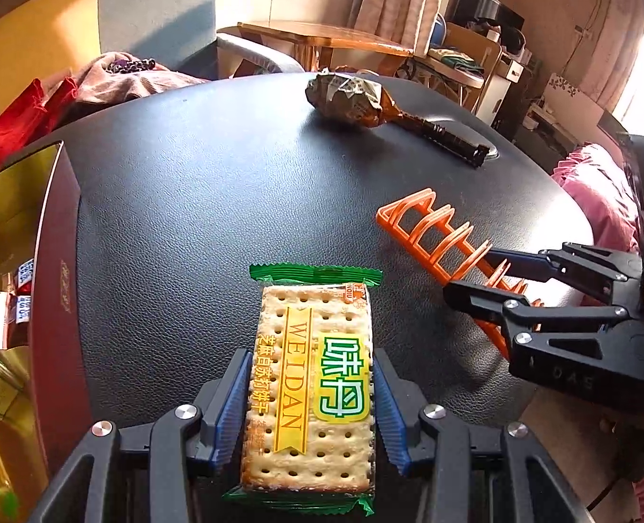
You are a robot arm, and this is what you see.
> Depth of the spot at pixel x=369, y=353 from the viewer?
11.0 cm
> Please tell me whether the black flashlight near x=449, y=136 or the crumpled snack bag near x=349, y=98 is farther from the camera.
The black flashlight
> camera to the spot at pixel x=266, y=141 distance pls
27.6 cm
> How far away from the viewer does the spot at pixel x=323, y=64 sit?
123.7 cm
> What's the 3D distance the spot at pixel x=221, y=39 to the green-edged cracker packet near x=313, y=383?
100.5 cm
